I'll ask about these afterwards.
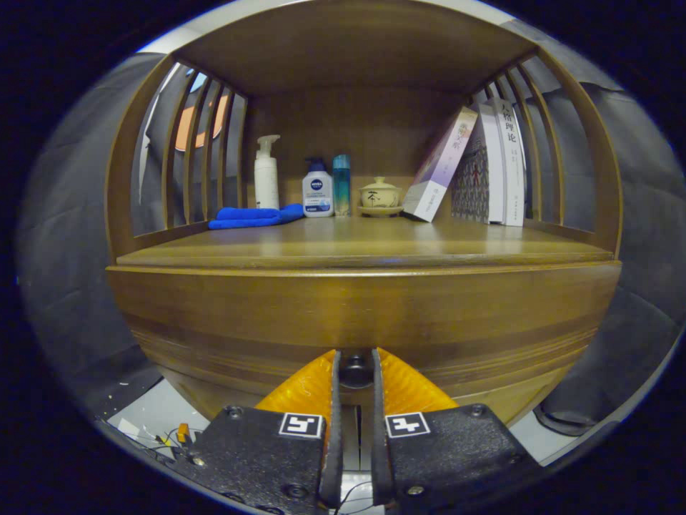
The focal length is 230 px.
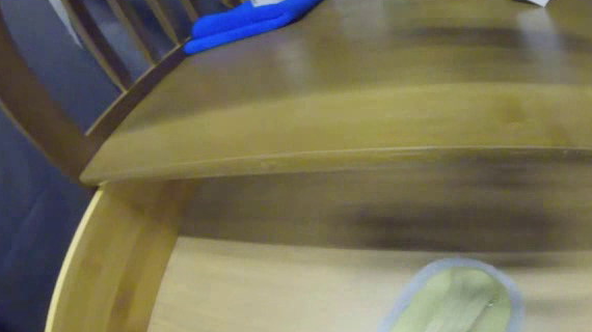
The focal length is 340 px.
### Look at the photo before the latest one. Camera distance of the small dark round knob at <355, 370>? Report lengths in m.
0.13 metres.

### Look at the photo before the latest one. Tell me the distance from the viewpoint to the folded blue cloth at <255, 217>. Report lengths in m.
0.35 metres.

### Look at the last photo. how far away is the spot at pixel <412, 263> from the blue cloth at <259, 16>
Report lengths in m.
0.30 metres.

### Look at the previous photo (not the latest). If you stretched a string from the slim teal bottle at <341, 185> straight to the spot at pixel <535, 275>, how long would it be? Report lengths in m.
0.38 metres.

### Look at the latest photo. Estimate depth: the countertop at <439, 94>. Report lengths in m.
0.14 metres.

